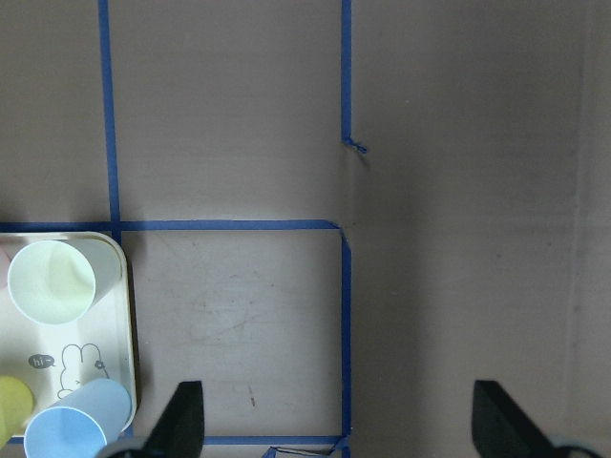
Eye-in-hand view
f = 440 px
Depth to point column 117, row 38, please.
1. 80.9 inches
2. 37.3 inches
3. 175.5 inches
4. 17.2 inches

4.

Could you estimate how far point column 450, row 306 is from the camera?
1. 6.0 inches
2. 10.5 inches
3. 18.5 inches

3.

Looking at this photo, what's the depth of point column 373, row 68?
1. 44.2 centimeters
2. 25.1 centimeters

1.

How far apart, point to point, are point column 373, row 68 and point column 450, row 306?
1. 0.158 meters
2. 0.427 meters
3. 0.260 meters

3.

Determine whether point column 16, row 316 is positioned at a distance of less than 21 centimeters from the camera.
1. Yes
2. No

2.

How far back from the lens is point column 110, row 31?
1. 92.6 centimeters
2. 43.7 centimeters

2.

